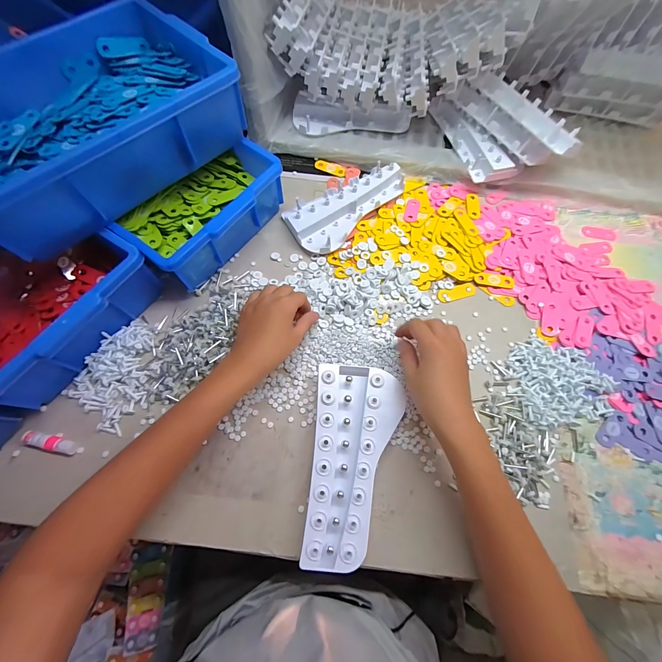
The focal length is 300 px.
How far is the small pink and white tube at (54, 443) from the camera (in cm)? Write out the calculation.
Opposite edges: (21, 438), (81, 450)
Actual size ≈ 7.8 cm
Size in the image = √((81 - 21)² + (450 - 438)²) = 61 px
Depth = focal length × actual size / size in the image = 300 × 7.8 / 61 = 38.4 cm
